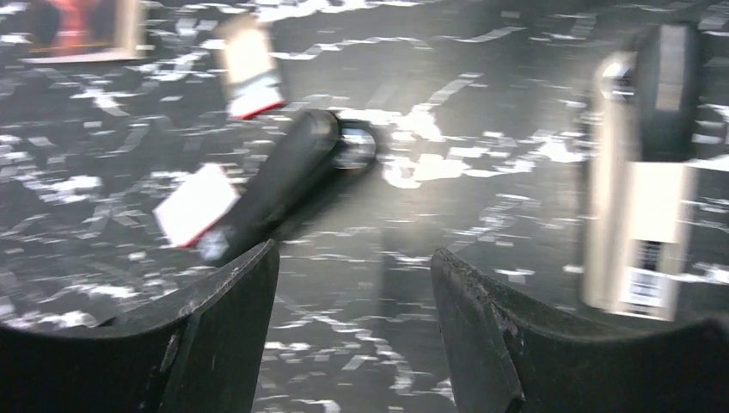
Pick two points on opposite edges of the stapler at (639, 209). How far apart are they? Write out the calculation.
True size ≈ 14.0 cm
Endpoints: (634, 315), (648, 29)
Size in the image = √((648 - 634)² + (315 - 29)²) = 286 px
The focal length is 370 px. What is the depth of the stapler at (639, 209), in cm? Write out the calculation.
Depth = focal length · true size / size in the image = 370 · 14.0 / 286 = 18.1 cm
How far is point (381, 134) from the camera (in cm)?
26.6
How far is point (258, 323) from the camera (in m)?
0.123
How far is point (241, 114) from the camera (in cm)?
28.8
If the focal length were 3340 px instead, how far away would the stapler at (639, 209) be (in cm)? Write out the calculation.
Depth = focal length · true size / size in the image = 3340 · 14.0 / 286 = 163.5 cm
